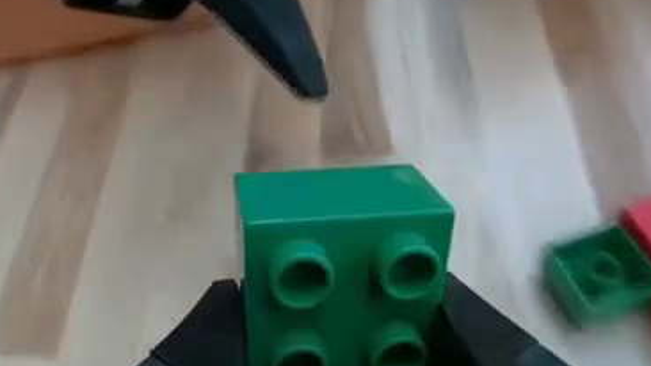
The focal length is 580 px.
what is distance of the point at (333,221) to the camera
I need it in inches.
3.2 inches.
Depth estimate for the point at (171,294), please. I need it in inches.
11.2 inches.
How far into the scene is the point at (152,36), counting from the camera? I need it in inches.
16.5 inches.
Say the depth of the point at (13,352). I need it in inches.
10.8 inches.
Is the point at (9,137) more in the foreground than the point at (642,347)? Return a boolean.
False
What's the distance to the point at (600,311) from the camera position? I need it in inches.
9.3 inches.
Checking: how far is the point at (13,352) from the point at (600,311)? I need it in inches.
10.7 inches.
